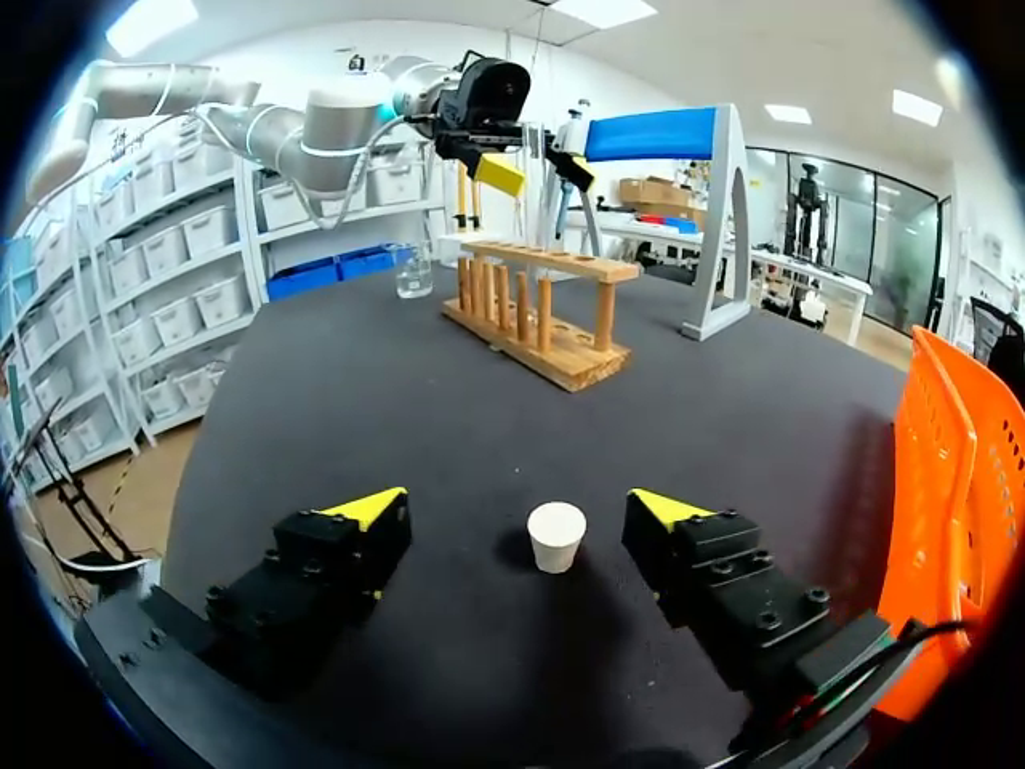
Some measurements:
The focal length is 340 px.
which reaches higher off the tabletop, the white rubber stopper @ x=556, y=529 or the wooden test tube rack It's the wooden test tube rack.
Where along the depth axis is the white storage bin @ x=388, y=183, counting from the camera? About 152.2 centimeters.
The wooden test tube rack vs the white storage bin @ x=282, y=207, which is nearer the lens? The wooden test tube rack is nearer the lens.
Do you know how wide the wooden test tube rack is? Best guess: 9.7 centimeters.
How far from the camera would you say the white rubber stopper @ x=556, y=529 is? Depth: 11.2 centimeters.
